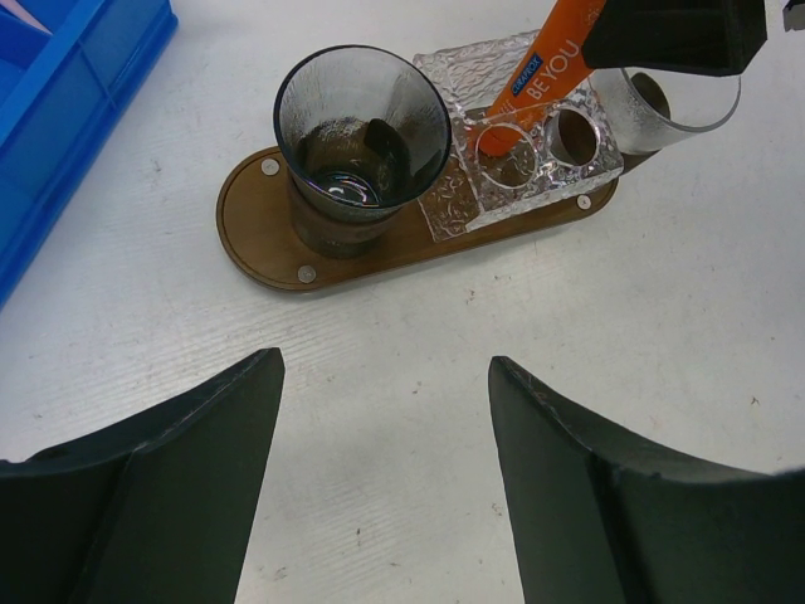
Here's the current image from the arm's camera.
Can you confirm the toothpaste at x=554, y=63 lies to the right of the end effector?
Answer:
Yes.
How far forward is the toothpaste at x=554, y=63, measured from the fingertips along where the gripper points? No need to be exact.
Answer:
0.19 meters.
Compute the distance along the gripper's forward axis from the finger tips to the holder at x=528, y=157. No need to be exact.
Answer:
0.16 meters.
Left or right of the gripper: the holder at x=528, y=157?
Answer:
Right.
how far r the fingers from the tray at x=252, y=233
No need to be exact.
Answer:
0.20 meters.
